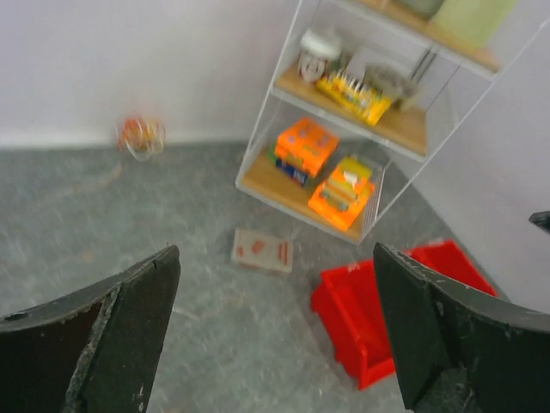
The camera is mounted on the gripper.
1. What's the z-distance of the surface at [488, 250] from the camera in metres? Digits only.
0.857
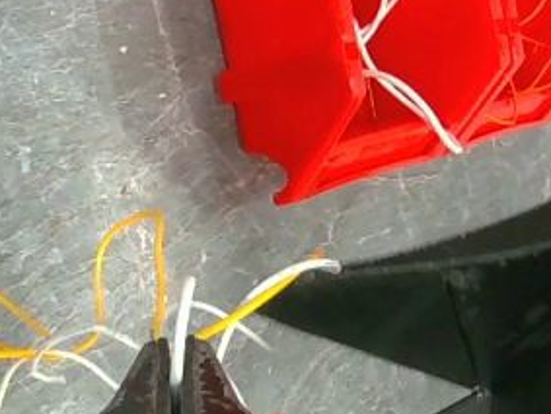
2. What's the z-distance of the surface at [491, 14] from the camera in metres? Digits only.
0.373
